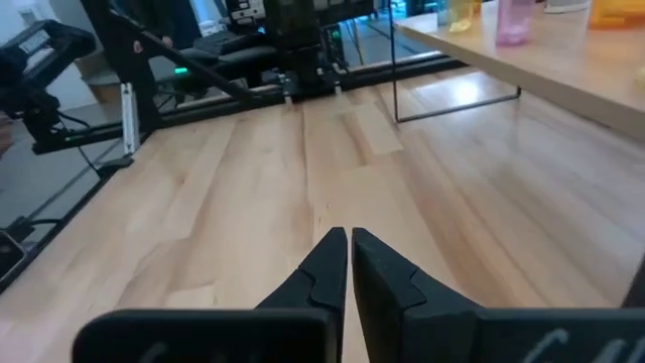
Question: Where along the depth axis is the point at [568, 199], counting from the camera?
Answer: Roughly 30.8 cm

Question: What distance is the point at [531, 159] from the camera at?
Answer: Roughly 37.1 cm

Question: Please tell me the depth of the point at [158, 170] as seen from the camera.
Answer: Roughly 53.2 cm

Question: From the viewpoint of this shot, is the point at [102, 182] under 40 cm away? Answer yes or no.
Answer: No

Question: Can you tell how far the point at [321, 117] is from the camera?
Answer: Roughly 59.6 cm

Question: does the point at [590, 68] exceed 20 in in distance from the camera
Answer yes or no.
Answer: No

